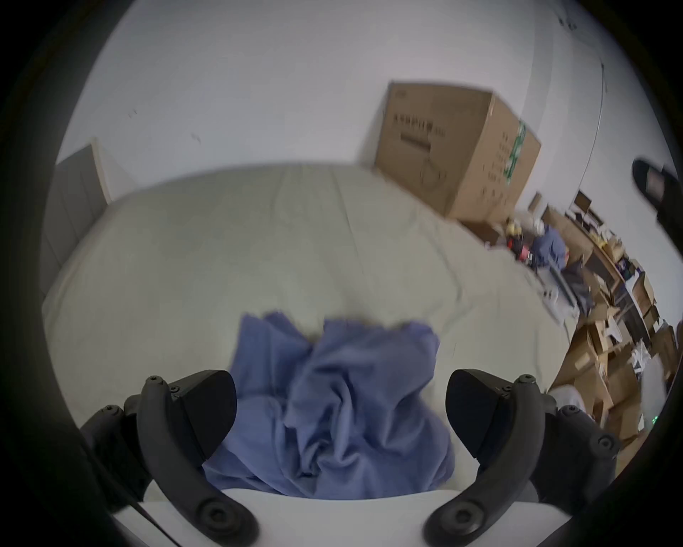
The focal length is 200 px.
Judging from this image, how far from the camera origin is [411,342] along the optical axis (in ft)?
0.905

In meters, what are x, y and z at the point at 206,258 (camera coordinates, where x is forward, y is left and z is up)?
(0.354, 0.278, 0.032)

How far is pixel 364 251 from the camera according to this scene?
0.442 m

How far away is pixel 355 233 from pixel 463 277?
0.959 ft

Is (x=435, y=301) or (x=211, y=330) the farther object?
(x=435, y=301)

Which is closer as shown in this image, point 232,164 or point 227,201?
point 227,201

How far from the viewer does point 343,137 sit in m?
0.878

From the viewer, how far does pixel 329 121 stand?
79.5 cm

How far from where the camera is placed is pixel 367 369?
242 mm

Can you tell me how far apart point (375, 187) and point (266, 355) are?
29.01 inches

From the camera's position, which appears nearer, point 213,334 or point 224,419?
point 224,419

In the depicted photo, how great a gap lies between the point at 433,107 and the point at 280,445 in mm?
1009

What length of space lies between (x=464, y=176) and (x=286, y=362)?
2.354ft

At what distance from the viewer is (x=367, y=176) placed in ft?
2.853

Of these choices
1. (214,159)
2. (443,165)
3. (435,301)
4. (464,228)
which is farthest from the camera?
(214,159)

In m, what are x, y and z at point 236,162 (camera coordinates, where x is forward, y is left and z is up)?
(0.775, 0.498, 0.530)

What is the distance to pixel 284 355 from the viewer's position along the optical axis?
0.829 ft

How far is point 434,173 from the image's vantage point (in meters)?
0.653

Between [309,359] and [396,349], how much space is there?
0.119 metres

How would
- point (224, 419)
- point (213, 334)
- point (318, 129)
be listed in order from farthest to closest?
point (318, 129) → point (213, 334) → point (224, 419)

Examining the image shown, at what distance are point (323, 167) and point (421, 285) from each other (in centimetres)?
76.6

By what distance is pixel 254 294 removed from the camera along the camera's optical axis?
316mm

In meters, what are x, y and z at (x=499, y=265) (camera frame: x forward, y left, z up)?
(0.523, -0.511, 0.027)
